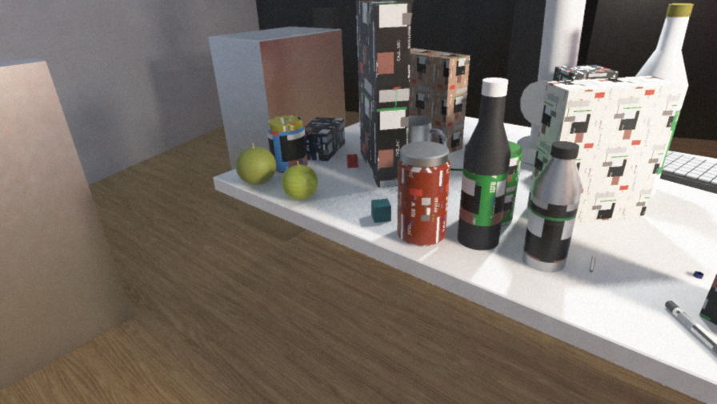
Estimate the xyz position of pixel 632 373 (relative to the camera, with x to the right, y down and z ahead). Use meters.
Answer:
(0.947, 0.593, 1.498)

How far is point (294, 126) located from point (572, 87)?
49.1 cm

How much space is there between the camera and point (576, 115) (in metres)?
0.595

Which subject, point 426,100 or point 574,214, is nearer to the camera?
point 574,214

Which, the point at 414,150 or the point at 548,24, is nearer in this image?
the point at 414,150

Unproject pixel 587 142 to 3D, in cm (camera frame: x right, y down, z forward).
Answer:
(32.6, -8.5, 61.6)

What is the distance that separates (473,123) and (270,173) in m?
0.604

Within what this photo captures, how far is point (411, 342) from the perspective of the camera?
165.9 cm

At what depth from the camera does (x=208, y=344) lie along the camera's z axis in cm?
168.4

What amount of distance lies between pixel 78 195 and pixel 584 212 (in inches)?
63.06

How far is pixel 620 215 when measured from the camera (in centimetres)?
67.8

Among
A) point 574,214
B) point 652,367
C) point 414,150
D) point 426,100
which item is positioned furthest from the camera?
point 426,100

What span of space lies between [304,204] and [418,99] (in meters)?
0.387

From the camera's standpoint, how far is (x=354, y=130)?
44.72 inches

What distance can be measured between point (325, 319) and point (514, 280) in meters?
1.337

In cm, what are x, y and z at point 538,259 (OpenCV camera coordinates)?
(23.4, 7.4, 56.2)

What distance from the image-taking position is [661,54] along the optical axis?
26.20 inches

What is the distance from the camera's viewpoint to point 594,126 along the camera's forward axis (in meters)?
0.606

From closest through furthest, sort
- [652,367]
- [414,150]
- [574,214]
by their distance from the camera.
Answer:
[652,367], [574,214], [414,150]

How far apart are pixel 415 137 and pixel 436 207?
0.295 metres

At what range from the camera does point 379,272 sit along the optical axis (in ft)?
6.785

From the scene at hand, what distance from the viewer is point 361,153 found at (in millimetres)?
976

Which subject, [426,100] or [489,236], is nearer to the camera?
[489,236]
